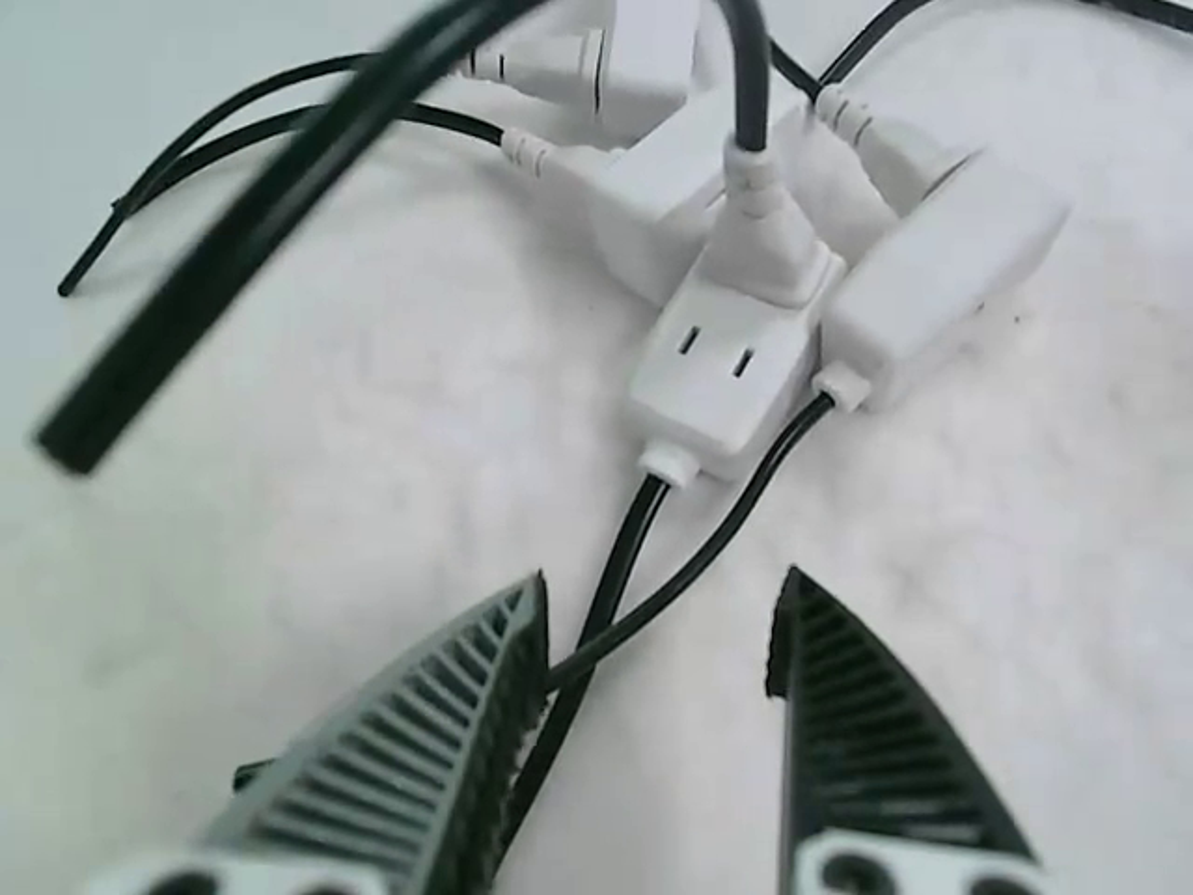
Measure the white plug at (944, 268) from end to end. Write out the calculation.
True span: about 4.9 cm
Opposite edges: (831, 394), (1029, 176)
Apparent span = sqrt((1029 - 831)^2 + (394 - 176)^2) = 294 px
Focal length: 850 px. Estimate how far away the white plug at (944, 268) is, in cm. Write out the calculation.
Depth = focal length * true span / apparent span = 850 * 4.9 / 294 = 14.2 cm
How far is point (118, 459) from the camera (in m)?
0.181
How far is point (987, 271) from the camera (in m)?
0.140
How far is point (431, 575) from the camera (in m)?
0.159
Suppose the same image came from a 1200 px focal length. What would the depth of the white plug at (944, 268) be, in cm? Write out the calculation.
Depth = focal length * true span / apparent span = 1200 * 4.9 / 294 = 20.0 cm
